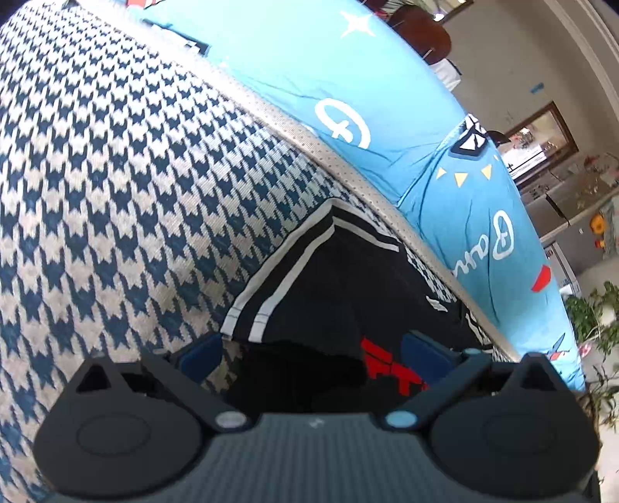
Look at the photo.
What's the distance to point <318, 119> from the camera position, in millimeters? Approximately 300 millimeters.
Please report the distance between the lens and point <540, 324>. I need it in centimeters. 48.4 centimeters, roughly.
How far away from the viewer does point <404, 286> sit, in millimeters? 282 millimeters, roughly.
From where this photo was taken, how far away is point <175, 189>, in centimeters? About 17.5 centimeters from the camera.
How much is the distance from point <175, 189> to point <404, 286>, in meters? It comes to 0.226 meters.
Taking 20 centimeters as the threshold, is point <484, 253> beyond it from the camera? yes
